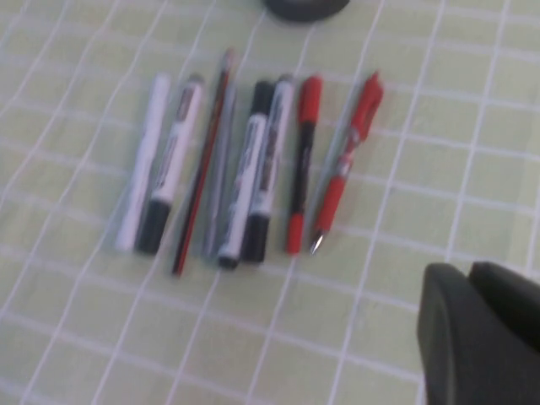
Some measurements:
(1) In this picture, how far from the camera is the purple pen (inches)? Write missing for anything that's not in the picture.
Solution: missing
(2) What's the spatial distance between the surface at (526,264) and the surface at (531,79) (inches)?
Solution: About 5.7 in.
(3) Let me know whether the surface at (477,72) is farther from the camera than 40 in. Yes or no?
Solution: No.
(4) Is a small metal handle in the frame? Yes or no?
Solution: No.
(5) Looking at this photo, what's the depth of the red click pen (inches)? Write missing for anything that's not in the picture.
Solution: About 14.2 in.
